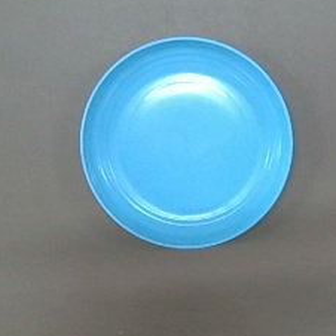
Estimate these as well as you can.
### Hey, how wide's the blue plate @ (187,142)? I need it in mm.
197 mm

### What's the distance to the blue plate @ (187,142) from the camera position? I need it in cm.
55.2 cm

